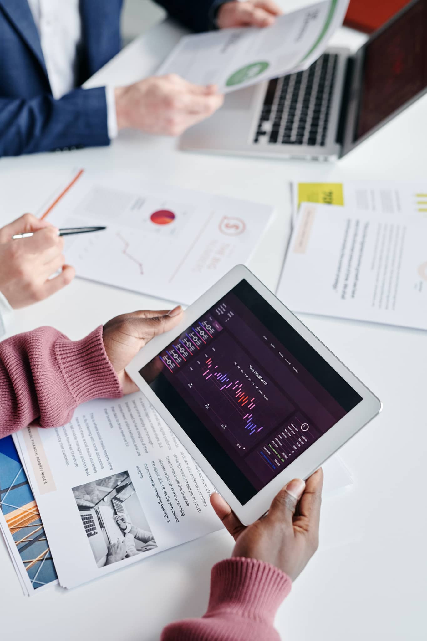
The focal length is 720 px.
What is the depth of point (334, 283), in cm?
84.0
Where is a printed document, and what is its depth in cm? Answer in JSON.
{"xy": [154, 233], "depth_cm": 89.3}
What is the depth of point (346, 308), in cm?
81.6
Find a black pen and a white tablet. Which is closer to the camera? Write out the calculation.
Black pen: pixel (64, 231), depth ≈ 86.6 cm
White tablet: pixel (251, 392), depth ≈ 66.9 cm
Comparison: 66.9 < 86.6
Closer: white tablet
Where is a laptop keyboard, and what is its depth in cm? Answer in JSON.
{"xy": [299, 105], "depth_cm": 104.5}
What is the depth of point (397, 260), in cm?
85.8
